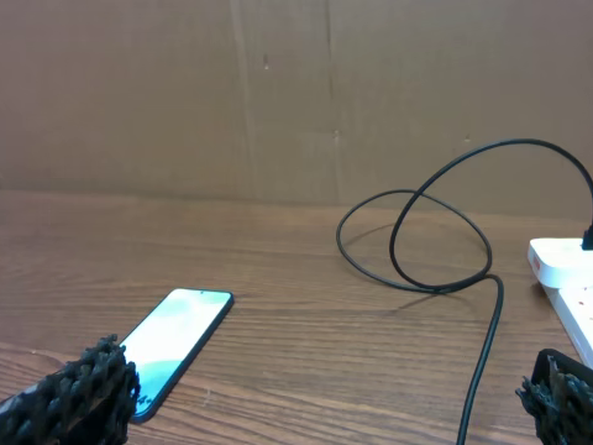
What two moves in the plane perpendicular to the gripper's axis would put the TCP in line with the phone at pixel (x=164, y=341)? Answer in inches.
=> left 6.4, then down 7.2
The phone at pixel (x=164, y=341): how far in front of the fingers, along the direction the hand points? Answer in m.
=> 0.215
